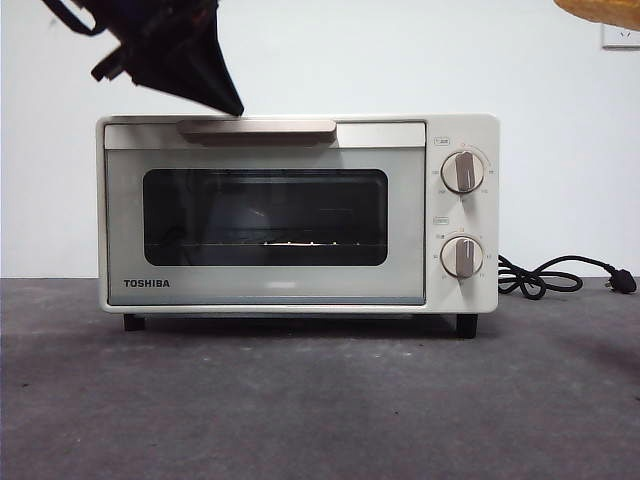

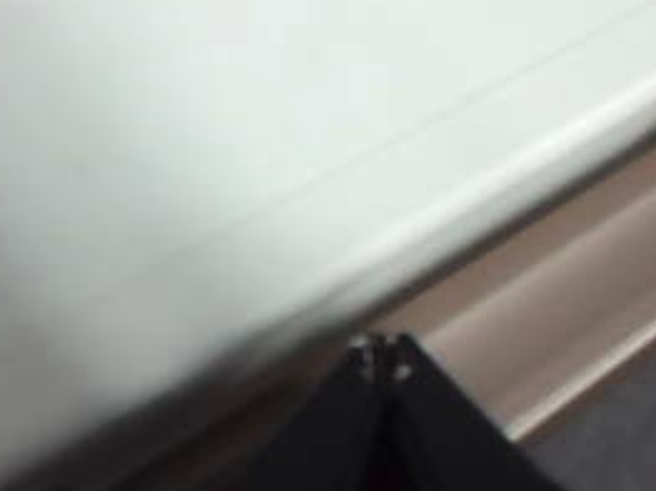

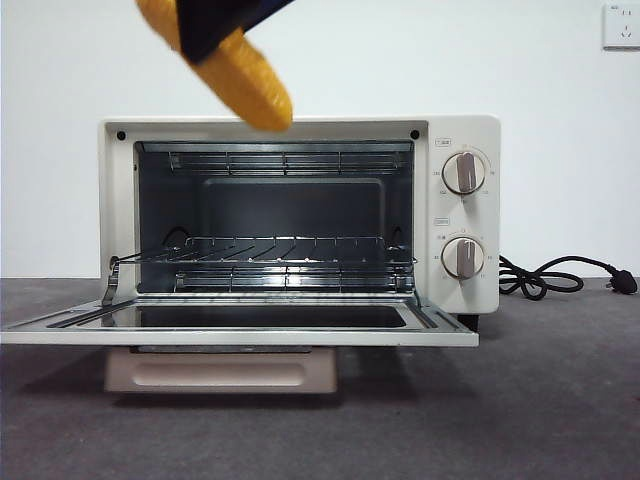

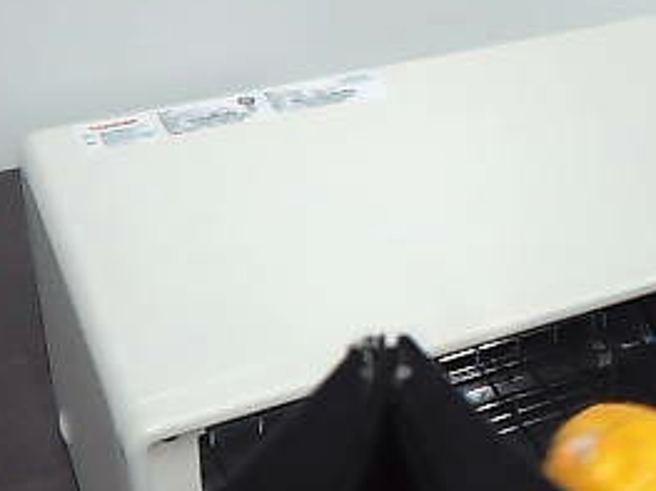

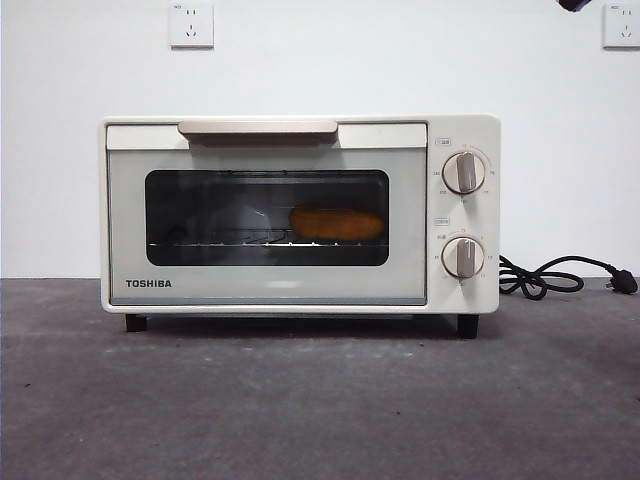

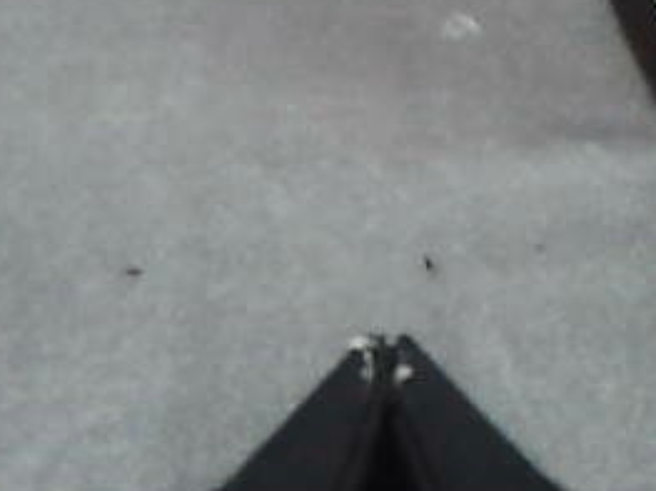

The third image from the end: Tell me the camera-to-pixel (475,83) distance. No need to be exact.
~22 inches
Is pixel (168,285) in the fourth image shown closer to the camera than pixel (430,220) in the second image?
Nope
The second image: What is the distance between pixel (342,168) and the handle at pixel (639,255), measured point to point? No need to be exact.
~2 inches
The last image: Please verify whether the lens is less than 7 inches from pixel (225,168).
Nope
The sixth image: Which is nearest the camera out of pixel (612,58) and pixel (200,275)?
Pixel (200,275)
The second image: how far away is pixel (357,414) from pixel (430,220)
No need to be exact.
~2 inches
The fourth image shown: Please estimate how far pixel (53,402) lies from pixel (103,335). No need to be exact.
~11 inches
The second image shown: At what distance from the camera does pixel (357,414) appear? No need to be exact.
~4 inches
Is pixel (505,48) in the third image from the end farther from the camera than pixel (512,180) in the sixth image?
Yep
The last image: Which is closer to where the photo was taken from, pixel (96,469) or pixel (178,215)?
Pixel (96,469)
